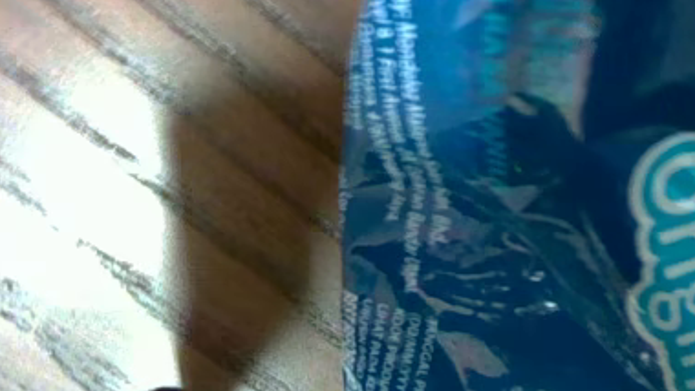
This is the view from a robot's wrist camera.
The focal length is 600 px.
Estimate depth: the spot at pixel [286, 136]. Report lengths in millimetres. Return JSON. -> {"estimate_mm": 87}
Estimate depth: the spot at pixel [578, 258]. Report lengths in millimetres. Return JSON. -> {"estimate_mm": 52}
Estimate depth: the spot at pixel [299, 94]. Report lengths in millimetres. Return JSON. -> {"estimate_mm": 85}
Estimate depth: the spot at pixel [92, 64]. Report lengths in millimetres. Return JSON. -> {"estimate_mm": 85}
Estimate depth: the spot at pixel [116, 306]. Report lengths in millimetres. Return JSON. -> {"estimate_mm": 98}
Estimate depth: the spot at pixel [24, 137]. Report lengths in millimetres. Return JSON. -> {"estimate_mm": 89}
